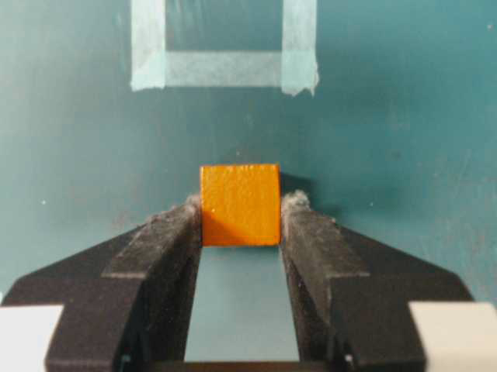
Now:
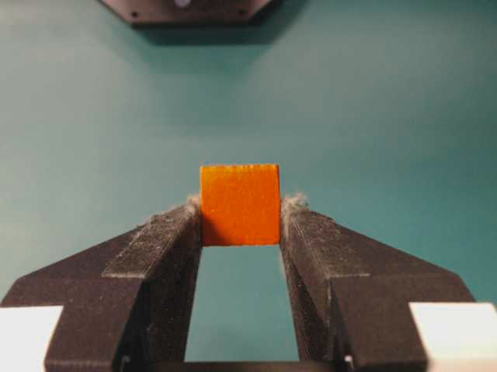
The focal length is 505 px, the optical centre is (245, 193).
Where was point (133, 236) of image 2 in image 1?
on the gripper
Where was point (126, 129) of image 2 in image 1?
out of view
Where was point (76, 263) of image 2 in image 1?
on the gripper
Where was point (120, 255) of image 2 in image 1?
on the gripper
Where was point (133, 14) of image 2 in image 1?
out of view
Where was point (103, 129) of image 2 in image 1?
out of view
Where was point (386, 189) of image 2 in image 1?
out of view
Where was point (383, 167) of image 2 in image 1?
out of view
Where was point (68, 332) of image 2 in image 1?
on the gripper
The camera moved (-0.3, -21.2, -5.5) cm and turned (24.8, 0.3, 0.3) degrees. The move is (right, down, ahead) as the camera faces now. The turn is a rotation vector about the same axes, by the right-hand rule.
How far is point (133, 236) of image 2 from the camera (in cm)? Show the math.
In image 1: it moves with the camera, so can't triangulate
Depth ≈ 11.6 cm
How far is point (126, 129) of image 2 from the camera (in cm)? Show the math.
In image 1: out of view, so can't triangulate
Depth ≈ 34.9 cm
